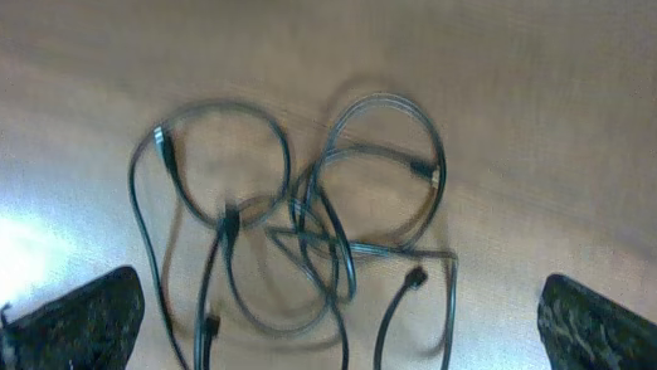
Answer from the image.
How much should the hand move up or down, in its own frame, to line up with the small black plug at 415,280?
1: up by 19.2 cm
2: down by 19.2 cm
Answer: 2
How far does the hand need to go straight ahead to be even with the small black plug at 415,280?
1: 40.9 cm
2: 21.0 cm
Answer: 2
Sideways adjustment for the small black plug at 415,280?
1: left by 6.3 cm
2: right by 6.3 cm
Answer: 2
